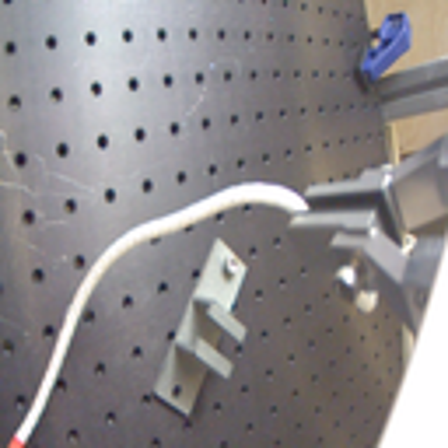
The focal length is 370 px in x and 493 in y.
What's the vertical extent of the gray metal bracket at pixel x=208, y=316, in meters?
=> 0.029 meters
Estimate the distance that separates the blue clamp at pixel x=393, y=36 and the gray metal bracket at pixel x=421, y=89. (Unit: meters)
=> 0.054 meters
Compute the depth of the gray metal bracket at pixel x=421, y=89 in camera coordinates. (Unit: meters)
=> 0.359 meters
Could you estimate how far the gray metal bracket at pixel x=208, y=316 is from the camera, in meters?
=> 0.244 meters
